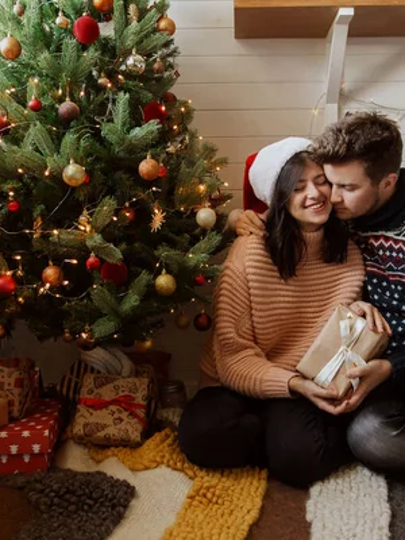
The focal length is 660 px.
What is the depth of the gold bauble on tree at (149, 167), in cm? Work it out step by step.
Edge pixels: (148, 155), (148, 181)
Actual size ≈ 5.9 cm
Size in pixels = 181 - 155 = 26 px
Depth = focal length * actual size / size in pixels = 660 * 5.9 / 26 = 149.8 cm
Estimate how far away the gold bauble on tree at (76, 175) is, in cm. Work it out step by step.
Edge pixels: (64, 168), (85, 182)
Actual size ≈ 5.5 cm
Size in pixels = sqrt((85 - 64)^2 + (182 - 168)^2) = 25 px
Depth = focal length * actual size / size in pixels = 660 * 5.5 / 25 = 145.2 cm
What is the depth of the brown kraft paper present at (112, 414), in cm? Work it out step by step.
Edge pixels: (75, 408), (154, 408)
Actual size ≈ 19.6 cm
Size in pixels = 154 - 75 = 79 px
Depth = focal length * actual size / size in pixels = 660 * 19.6 / 79 = 163.7 cm
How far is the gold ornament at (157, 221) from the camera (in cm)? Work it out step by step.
Edge pixels: (159, 208), (154, 232)
Actual size ≈ 5.8 cm
Size in pixels = sqrt((159 - 154)^2 + (232 - 208)^2) = 25 px
Depth = focal length * actual size / size in pixels = 660 * 5.8 / 25 = 153.1 cm
